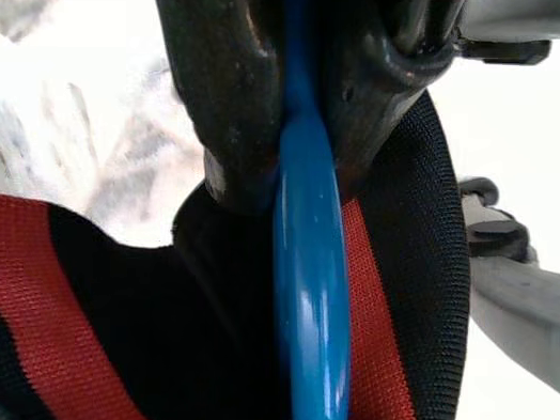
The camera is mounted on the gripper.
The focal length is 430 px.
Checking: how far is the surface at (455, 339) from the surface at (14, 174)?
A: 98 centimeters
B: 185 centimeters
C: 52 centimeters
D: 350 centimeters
A
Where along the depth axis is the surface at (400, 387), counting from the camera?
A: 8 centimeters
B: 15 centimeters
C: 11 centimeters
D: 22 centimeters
A
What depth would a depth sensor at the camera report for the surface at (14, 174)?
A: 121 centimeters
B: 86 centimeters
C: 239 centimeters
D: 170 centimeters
B
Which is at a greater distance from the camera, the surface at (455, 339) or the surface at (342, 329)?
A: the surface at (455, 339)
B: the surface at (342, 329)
A
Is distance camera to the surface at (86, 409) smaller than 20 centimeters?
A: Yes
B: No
A
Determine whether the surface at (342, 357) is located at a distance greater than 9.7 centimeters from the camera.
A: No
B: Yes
A
